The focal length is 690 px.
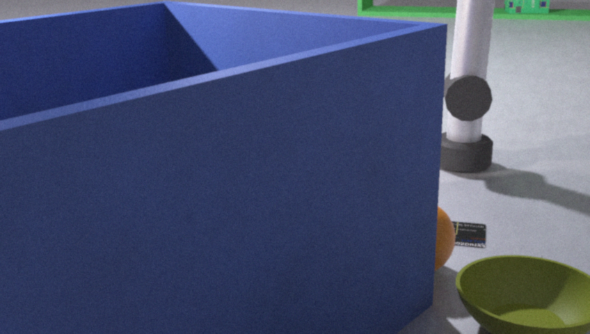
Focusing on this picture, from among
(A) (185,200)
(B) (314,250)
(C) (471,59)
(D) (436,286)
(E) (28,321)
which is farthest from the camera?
(C) (471,59)

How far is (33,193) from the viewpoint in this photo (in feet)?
0.85

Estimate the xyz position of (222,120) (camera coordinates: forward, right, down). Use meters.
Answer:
(0.328, -0.034, -0.022)

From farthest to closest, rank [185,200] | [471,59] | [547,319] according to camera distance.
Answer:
[471,59], [547,319], [185,200]

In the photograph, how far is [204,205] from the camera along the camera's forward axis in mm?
330

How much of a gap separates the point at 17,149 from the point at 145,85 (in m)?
0.40

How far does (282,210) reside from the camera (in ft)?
1.24

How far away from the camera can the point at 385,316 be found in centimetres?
49.1

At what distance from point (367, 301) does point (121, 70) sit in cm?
31.2

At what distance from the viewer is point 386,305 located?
489mm

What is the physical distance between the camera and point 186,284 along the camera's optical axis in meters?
0.33

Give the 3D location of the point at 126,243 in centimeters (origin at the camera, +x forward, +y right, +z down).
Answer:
(29.8, -7.3, 3.3)

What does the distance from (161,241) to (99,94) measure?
1.086 ft

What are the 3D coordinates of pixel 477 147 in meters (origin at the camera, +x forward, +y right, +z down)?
(0.818, 0.216, -0.023)

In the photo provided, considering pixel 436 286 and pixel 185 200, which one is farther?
pixel 436 286

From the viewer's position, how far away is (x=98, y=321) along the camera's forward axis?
0.29 metres

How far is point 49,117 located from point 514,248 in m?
0.49

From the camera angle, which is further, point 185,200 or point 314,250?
point 314,250

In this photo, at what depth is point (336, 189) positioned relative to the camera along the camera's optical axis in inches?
16.24

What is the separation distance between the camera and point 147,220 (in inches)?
12.00

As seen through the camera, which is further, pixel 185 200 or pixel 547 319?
pixel 547 319

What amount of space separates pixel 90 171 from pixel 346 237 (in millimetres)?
196

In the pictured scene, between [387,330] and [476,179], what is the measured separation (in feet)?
1.18
